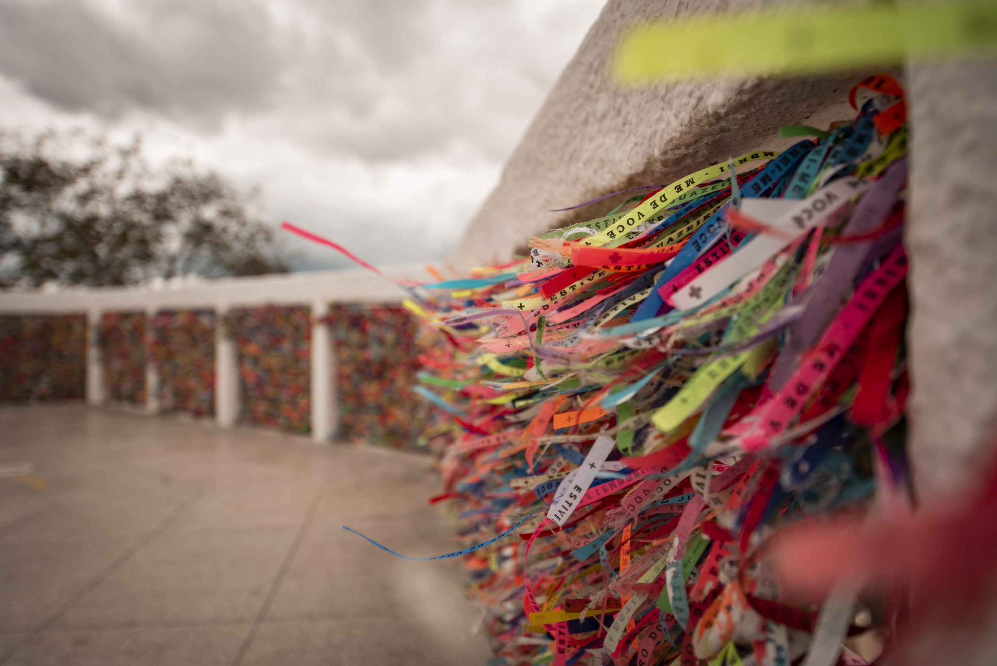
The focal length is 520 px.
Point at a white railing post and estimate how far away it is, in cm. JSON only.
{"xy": [321, 375], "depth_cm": 310.9}
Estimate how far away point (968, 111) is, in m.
0.643
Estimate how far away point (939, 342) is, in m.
0.651
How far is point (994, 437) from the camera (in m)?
0.639
